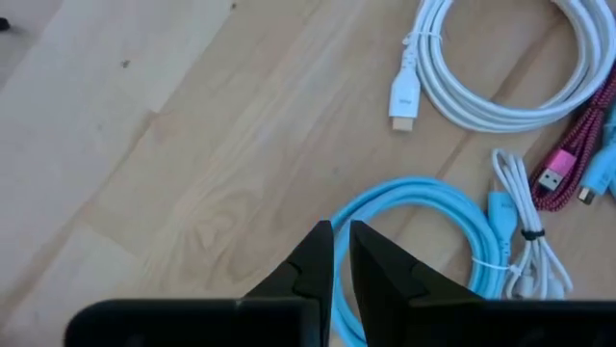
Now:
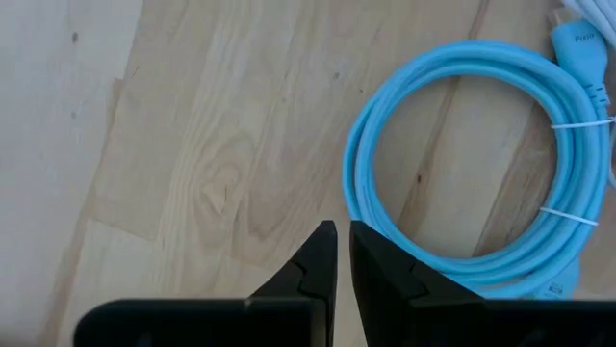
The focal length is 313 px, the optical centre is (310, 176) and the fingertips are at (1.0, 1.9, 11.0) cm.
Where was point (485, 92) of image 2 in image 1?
[434, 220]
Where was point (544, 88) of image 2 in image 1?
[472, 230]
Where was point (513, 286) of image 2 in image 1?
out of view
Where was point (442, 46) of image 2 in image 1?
[414, 176]
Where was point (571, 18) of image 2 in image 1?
[503, 190]
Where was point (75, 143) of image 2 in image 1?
[92, 152]
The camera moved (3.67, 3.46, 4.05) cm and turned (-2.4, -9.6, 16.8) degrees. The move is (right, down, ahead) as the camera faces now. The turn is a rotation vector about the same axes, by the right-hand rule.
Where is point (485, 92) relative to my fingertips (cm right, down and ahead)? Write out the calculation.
Match in image 1: (434, 220)
Lens distortion: small
With the camera's turn undone = (434, 220) rotated by (2.4, 9.6, -16.8) degrees = (505, 161)
Parallax in y = 161 - 92 = 69 px
Pixels from centre = 161 - 176 = -15 px
Depth = (focal length * move down - pixels from centre * move ahead) / parallax = (313 * 3.46 - (-15) * 4.05) / 69 = (1082.98 - (-60.75)) / 69 = 1143.73 / 69 = 16.6 cm
Right of the camera = (x - centre x) * depth / focal length = (485 - 310) * 16.6 / 313 = 9.3 cm
Down from the camera = (y - centre y) * depth / focal length = (92 - 176) * 16.6 / 313 = -4.5 cm
Offset = (right, down, depth) - fingertips = (9.3, -4.5, 16.6) - (1.0, 1.9, 11.0) = (8.3, -6.4, 5.6) cm
If I closed now, would that point be between the fingertips? no
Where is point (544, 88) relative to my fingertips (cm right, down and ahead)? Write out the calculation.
Match in image 1: (472, 230)
Lens distortion: small
With the camera's turn undone = (472, 230) rotated by (2.4, 9.6, -16.8) degrees = (552, 160)
Parallax in y = 160 - 88 = 72 px
Pixels from centre = 160 - 176 = -16 px
Depth = (focal length * move down - pixels from centre * move ahead) / parallax = (313 * 3.46 - (-16) * 4.05) / 72 = (1082.98 - (-64.8)) / 72 = 1147.78 / 72 = 15.9 cm
Right of the camera: about 12.1 cm
Down from the camera: about -4.5 cm
Offset = (right, down, depth) - fingertips = (12.1, -4.5, 15.9) - (1.0, 1.9, 11.0) = (11.1, -6.4, 4.9) cm
If I closed now, would that point be between the fingertips? no
